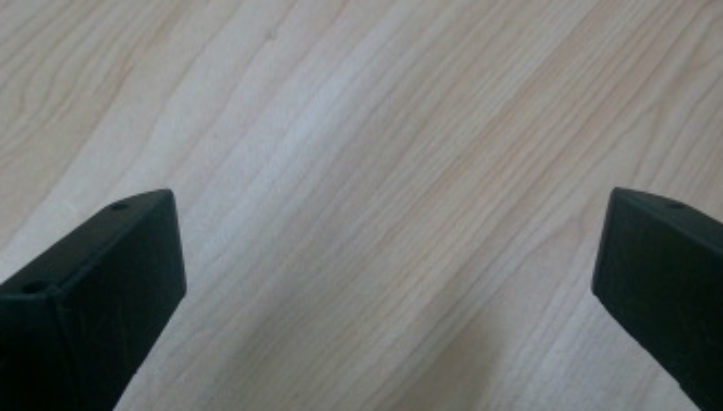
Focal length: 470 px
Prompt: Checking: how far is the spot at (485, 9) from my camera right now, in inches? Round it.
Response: 7 in

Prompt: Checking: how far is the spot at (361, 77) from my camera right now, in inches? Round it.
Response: 6 in

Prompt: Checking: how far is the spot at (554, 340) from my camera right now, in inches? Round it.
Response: 5 in

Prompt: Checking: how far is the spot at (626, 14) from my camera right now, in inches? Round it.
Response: 7 in

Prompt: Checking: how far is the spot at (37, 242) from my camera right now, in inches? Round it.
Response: 5 in

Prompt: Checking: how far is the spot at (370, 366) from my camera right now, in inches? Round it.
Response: 5 in

